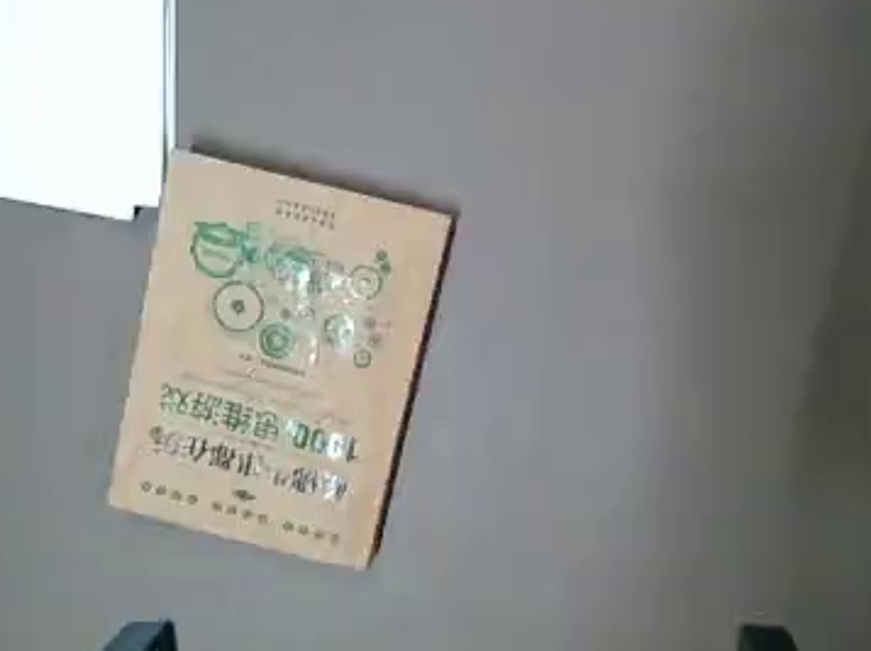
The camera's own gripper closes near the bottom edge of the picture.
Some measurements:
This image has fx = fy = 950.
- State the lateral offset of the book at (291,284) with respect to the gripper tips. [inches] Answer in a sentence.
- The off-center distance of the book at (291,284) from the gripper centerline is 5.2 in left.
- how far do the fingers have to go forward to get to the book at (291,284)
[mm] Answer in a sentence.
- The remaining forward travel before the fingers are even with the book at (291,284) is 418 mm.
